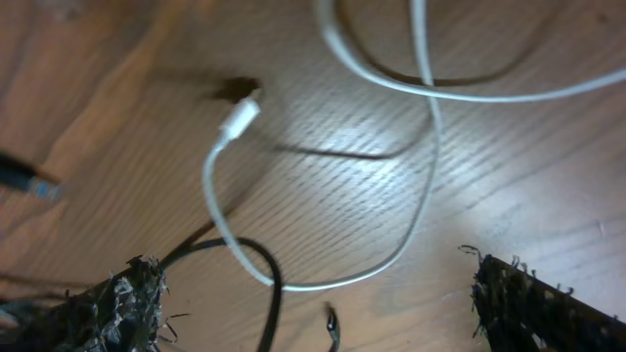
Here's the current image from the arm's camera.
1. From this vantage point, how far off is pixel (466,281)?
21.6 centimetres
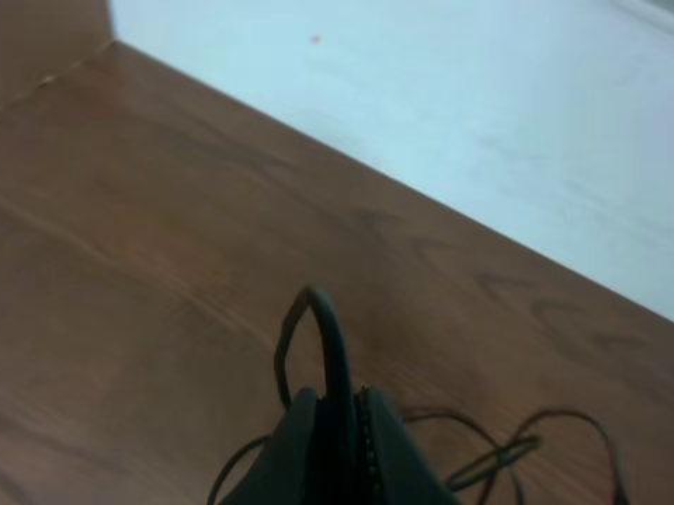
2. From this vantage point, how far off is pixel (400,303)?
62.7 centimetres
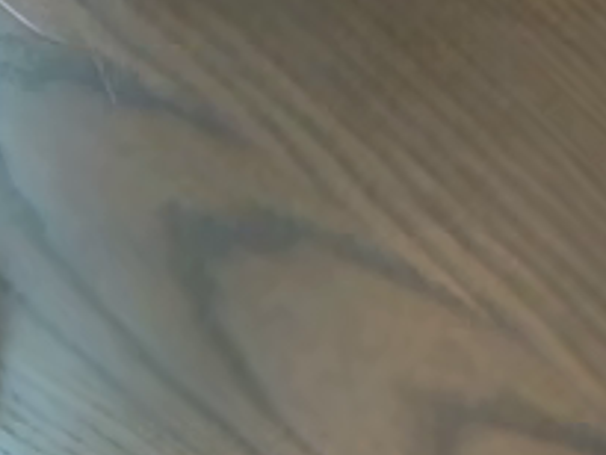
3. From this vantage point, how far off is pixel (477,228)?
32.5 centimetres
